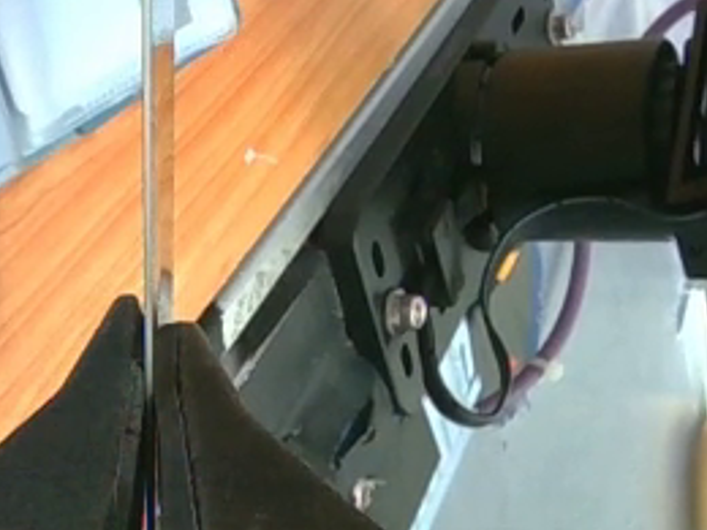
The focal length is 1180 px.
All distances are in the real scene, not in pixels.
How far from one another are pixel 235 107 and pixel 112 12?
0.211ft

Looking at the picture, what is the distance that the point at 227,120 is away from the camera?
0.27m

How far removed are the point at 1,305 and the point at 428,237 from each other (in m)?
0.17

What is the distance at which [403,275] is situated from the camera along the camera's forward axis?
34.1 cm

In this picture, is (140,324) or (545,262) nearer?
(140,324)

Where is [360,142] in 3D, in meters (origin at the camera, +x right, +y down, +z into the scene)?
(0.001, -0.035, 0.335)

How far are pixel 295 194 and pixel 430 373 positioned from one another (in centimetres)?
8.8

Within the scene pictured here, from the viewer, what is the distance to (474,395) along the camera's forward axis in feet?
1.32

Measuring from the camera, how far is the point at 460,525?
0.40 meters

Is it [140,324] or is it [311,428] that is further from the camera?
[311,428]

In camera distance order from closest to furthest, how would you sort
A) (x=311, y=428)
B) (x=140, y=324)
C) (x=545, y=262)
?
1. (x=140, y=324)
2. (x=311, y=428)
3. (x=545, y=262)

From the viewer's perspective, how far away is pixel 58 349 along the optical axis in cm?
21.6

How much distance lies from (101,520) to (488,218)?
0.987ft

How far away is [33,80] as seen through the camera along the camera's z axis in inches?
7.53

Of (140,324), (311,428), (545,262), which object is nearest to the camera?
(140,324)

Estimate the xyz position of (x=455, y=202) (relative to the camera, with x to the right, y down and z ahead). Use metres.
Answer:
(0.029, -0.019, 0.363)

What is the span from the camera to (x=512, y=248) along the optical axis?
387mm

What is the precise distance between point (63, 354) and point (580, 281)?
12.64 inches

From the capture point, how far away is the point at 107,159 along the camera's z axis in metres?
0.23

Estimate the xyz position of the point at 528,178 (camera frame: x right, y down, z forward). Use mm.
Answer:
(50, -26, 362)

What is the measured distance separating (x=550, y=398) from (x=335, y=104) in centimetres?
21.8

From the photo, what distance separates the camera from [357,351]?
0.33 meters
